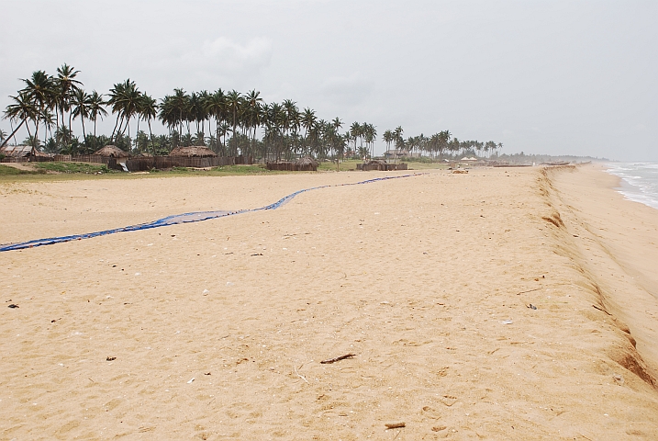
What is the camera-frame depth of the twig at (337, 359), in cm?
706.0
